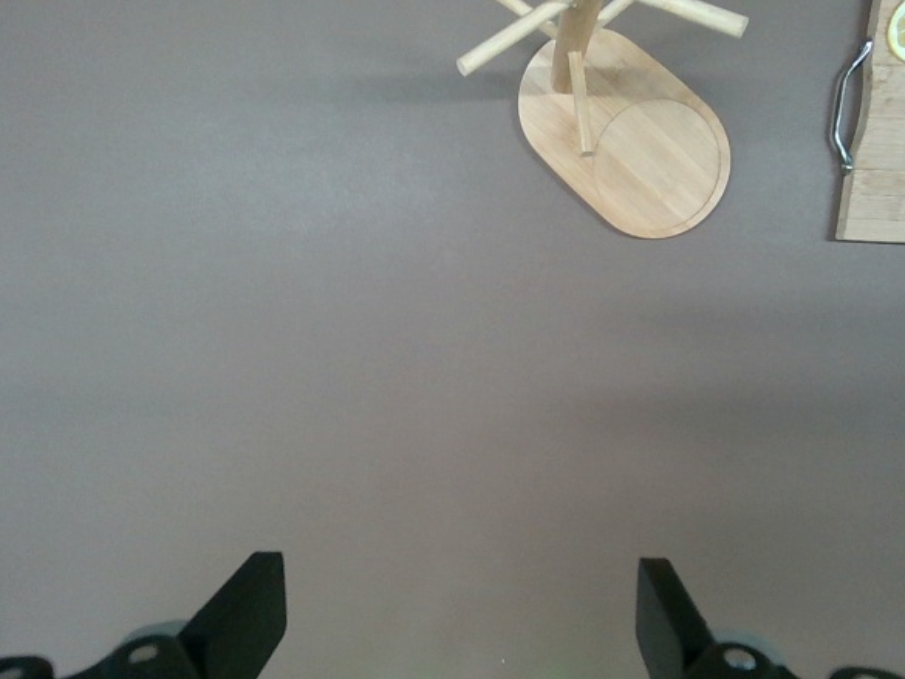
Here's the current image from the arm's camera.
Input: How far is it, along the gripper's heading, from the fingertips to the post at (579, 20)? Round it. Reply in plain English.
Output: 23 cm along the approach axis.
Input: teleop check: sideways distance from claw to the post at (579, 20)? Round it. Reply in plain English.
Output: About 6 cm to the right.
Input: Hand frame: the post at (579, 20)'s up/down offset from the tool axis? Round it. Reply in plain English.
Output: 26 cm up relative to the gripper axis.
